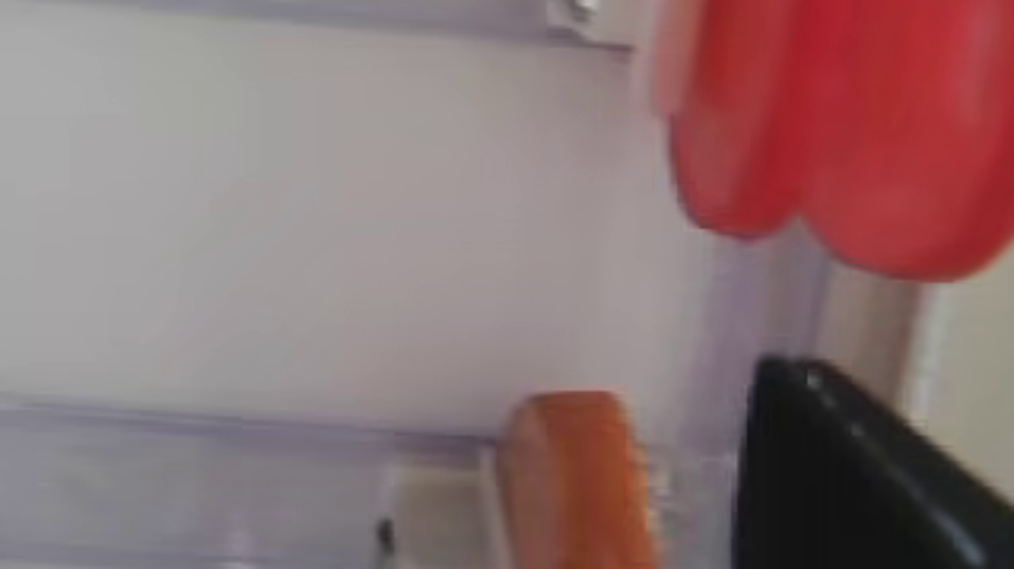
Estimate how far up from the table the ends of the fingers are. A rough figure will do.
Roughly 173 millimetres
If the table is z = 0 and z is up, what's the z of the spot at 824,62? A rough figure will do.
Roughly 83 millimetres
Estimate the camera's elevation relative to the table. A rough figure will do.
Roughly 285 millimetres
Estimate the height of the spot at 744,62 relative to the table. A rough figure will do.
Roughly 70 millimetres
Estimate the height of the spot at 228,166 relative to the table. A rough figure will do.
Roughly 0 millimetres
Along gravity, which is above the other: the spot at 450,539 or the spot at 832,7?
The spot at 832,7
